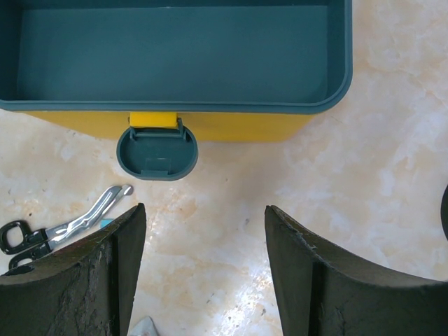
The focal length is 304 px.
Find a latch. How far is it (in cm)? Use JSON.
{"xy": [157, 150], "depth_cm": 18.3}
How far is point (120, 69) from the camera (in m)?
0.195
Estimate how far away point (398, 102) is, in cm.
28.4
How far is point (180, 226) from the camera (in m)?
0.291
